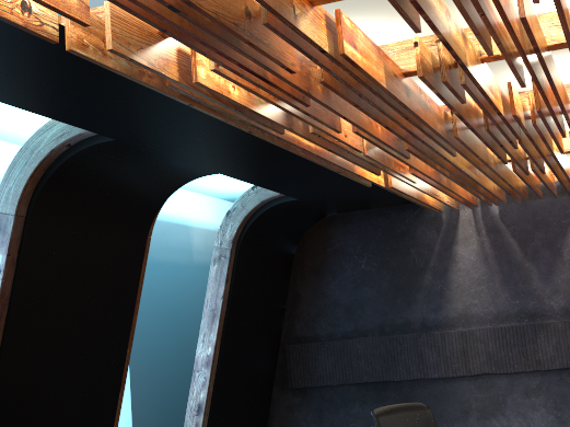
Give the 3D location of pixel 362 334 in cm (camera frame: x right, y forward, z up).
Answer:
(81, 1017, -124)

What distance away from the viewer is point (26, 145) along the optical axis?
5924mm

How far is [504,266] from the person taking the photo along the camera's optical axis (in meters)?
9.72

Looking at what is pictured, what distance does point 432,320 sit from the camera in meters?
9.92

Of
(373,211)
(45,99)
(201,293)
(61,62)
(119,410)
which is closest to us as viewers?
(61,62)

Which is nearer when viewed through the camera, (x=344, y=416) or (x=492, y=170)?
(x=492, y=170)

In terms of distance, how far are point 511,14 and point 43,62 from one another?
2.04m

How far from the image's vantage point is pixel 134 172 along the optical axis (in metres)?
6.65

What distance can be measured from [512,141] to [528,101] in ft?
1.77

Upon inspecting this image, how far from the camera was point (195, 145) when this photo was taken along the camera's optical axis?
6.18 metres

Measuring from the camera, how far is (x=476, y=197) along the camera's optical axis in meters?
9.67

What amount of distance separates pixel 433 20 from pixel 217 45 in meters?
0.87

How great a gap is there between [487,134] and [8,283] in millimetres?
3228

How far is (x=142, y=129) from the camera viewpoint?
18.5ft

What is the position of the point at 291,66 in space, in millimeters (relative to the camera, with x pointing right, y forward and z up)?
(29, 4234, 656)

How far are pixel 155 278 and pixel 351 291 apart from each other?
206 centimetres

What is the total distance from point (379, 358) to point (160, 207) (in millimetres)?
3616

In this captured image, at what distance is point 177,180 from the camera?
23.6ft

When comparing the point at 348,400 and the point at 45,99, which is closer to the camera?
the point at 45,99

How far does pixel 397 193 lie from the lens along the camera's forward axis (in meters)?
8.32

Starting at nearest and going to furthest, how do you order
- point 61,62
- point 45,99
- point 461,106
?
point 61,62 → point 45,99 → point 461,106

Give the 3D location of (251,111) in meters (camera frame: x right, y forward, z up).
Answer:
(-0.18, 4.92, 0.53)

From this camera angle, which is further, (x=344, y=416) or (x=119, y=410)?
(x=344, y=416)
